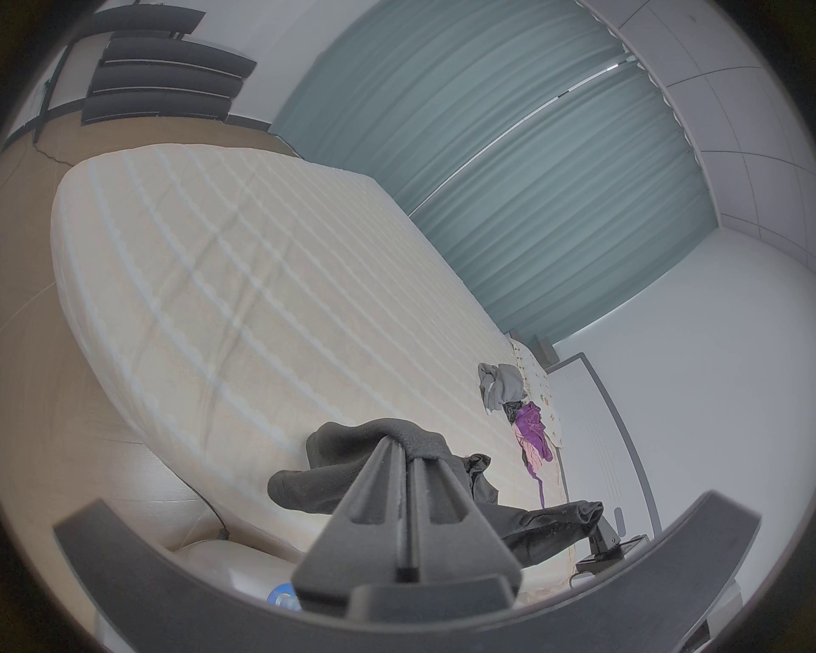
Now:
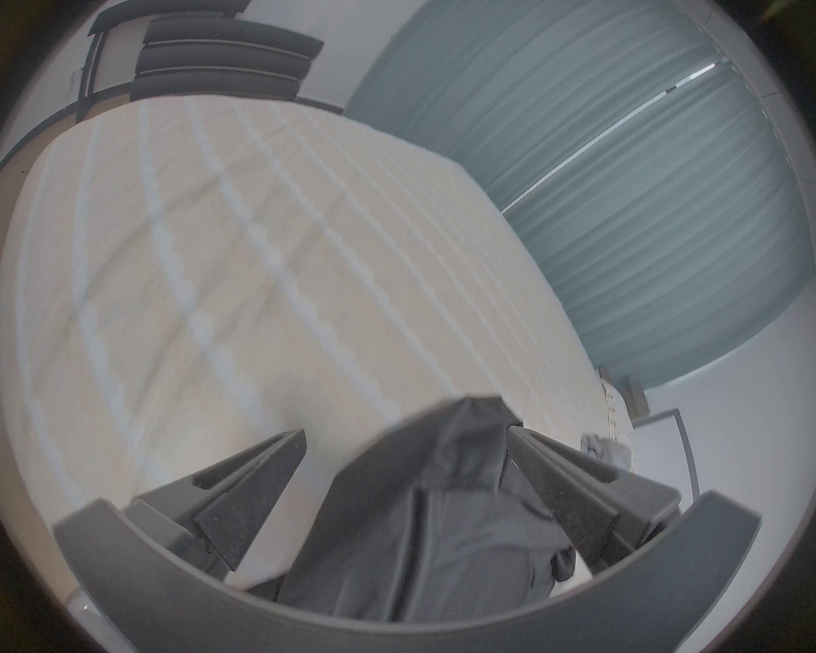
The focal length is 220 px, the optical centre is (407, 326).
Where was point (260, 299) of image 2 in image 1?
[277, 271]
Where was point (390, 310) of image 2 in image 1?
[331, 277]
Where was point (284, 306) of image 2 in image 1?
[287, 274]
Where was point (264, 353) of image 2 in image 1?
[284, 291]
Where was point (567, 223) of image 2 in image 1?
[466, 217]
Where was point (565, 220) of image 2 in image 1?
[463, 214]
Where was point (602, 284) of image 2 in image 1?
[500, 262]
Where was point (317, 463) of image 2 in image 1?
[310, 330]
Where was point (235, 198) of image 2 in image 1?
[250, 225]
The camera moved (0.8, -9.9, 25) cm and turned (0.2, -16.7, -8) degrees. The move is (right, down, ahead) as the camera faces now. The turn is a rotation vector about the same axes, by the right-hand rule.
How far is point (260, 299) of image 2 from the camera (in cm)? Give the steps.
Match in image 1: (277, 271)
Lens distortion: too large to triangulate
Depth ≈ 14.8 cm
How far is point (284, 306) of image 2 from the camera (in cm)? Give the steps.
Match in image 1: (287, 274)
Lens distortion: too large to triangulate
Depth ≈ 15.9 cm
